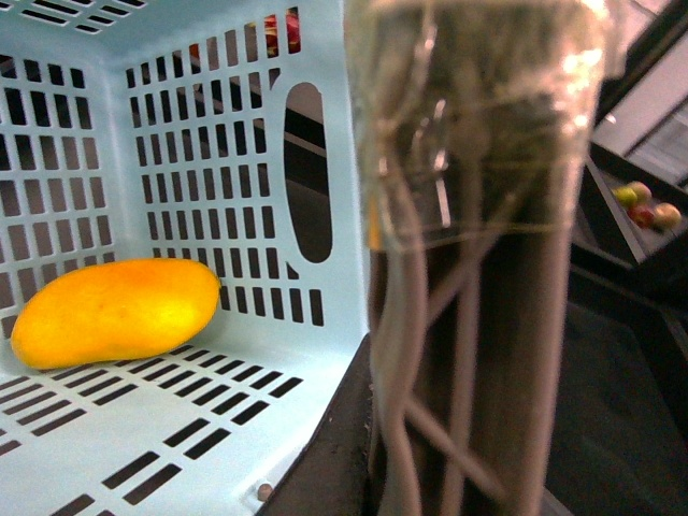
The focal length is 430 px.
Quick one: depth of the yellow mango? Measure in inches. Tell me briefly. About 10.3 inches from the camera.
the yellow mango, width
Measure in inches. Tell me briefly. 2.6 inches or so.
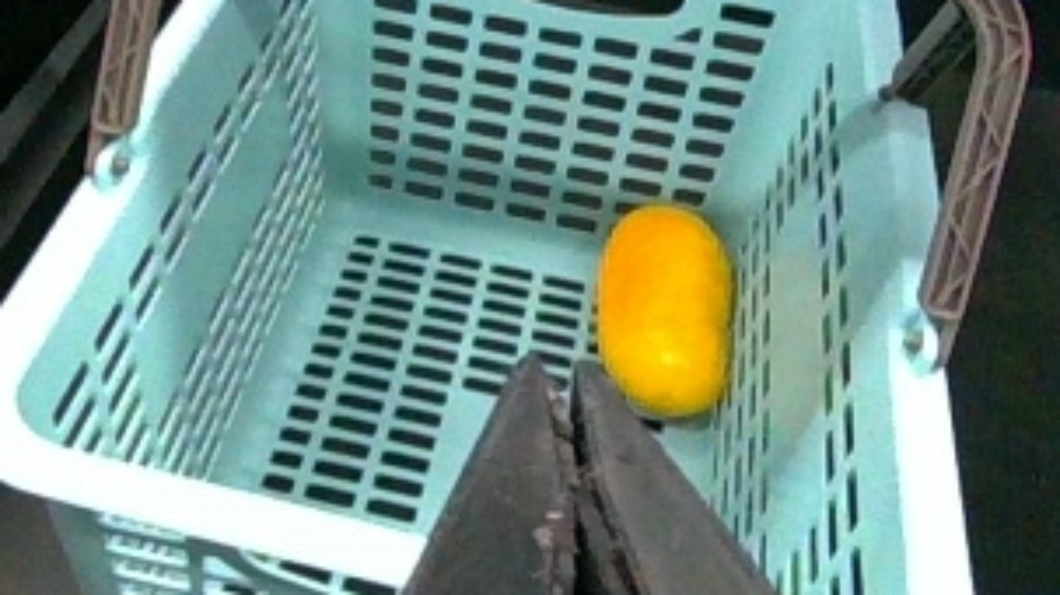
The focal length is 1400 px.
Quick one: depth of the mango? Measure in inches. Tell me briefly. About 25.5 inches from the camera.
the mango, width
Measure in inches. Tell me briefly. 2.5 inches or so.
